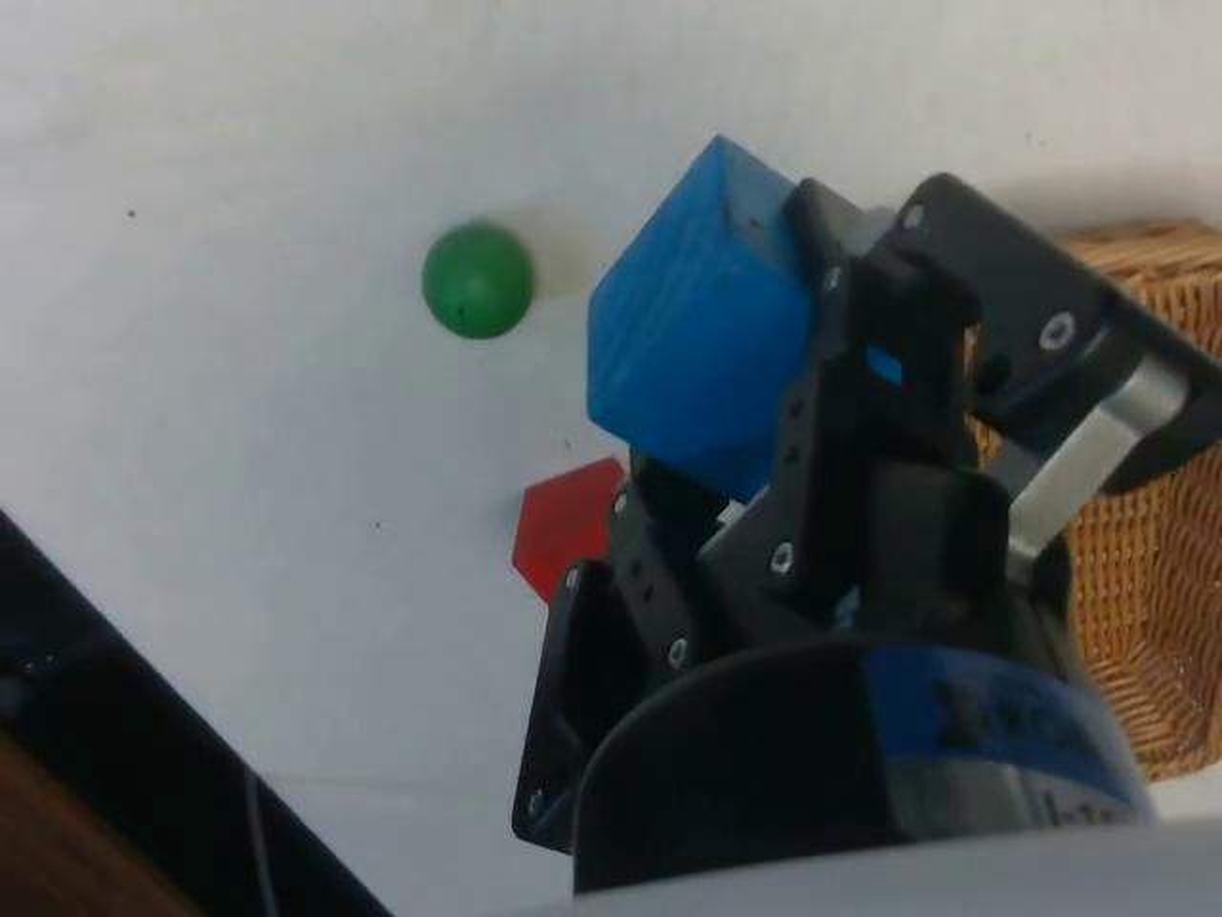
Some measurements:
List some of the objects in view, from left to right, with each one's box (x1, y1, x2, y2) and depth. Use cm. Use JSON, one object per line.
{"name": "green ball", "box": [422, 222, 535, 338], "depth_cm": 43.1}
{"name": "red block", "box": [512, 457, 624, 602], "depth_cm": 51.8}
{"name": "wicker basket", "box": [1062, 222, 1222, 779], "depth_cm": 55.3}

